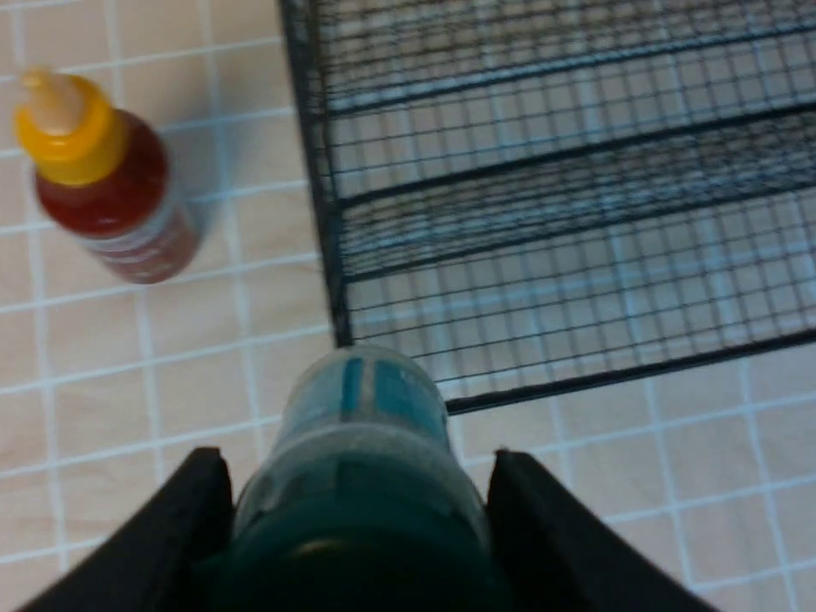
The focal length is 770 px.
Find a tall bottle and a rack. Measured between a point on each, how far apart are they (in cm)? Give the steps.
Tall bottle: pixel (105, 185), depth ≈ 27.4 cm
Rack: pixel (597, 164), depth ≈ 39.6 cm
Difference in the image plane ≈ 21.7 cm
Depth difference = 39.6 − 27.4 = 12.2 cm
Total distance = √(difference in the image plane² + depth difference²) = √(21.7² + 12.2²) = 24.9 cm
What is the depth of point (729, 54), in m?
0.412
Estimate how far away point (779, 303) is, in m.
0.393
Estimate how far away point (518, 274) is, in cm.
38.5
